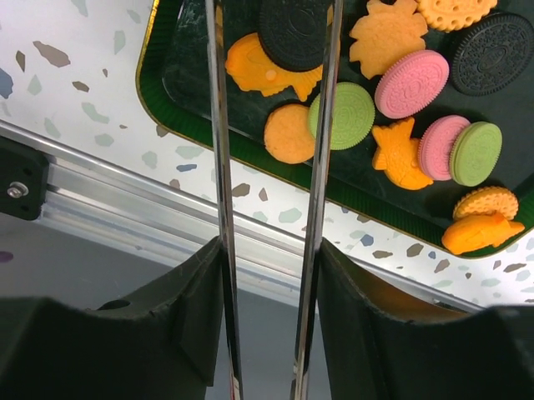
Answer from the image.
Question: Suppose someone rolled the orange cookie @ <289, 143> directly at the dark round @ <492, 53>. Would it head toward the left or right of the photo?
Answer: Right

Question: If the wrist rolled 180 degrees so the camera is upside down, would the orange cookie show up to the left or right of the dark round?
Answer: Right

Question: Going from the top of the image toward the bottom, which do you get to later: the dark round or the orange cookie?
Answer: The orange cookie

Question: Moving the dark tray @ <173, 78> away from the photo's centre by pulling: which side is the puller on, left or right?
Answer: Left

